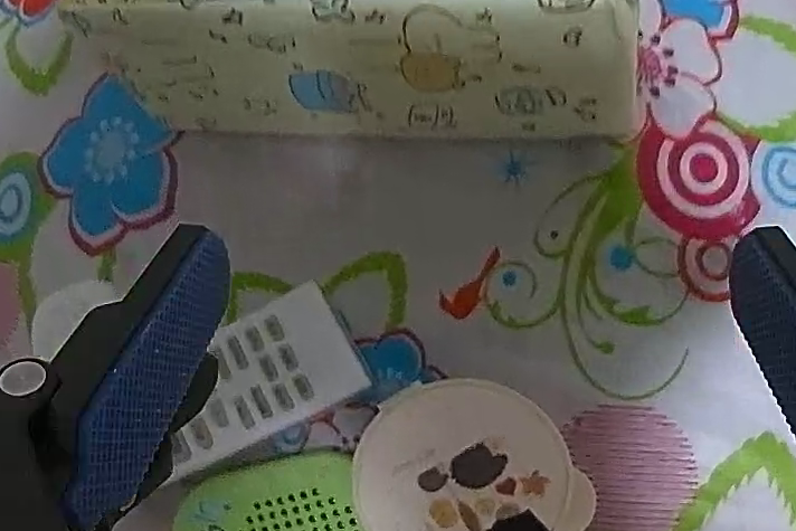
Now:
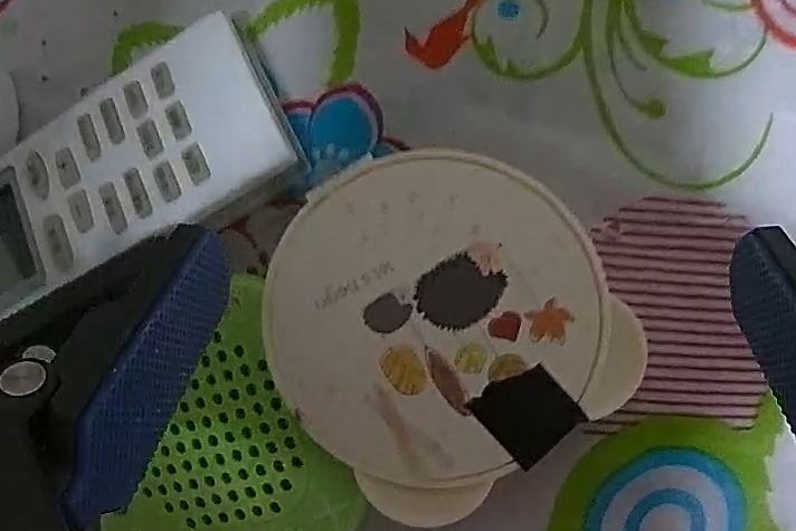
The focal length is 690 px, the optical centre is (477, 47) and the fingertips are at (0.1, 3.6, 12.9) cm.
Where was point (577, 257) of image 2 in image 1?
[552, 444]
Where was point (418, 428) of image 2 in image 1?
out of view
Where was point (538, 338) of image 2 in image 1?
[527, 493]
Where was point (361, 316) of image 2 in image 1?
[416, 481]
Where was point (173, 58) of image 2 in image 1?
[281, 313]
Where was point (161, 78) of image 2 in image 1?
[273, 327]
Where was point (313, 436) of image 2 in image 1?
out of view
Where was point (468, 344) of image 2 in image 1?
[483, 498]
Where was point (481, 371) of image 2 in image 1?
[491, 513]
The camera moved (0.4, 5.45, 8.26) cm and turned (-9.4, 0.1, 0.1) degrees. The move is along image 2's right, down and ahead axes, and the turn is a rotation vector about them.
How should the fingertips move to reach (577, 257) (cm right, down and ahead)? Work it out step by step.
Same point in image 1: (552, 444)
Lens distortion: too large to triangulate
Depth ≈ 14.2 cm
Right of the camera ≈ 2.1 cm
Down from the camera ≈ 4.5 cm
Offset = (right, down, depth) - fingertips = (2.1, 4.5, 14.2) - (0.1, 3.6, 12.9) = (2.0, 0.9, 1.3) cm
Between the fingers? maybe
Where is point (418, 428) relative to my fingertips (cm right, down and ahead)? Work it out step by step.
Same point in image 1: out of view, so can't triangulate
Depth ≈ 12.5 cm
Right of the camera ≈ -1.2 cm
Down from the camera ≈ 7.8 cm
Offset = (right, down, depth) - fingertips = (-1.2, 7.8, 12.5) - (0.1, 3.6, 12.9) = (-1.3, 4.2, -0.4) cm
Between the fingers? no
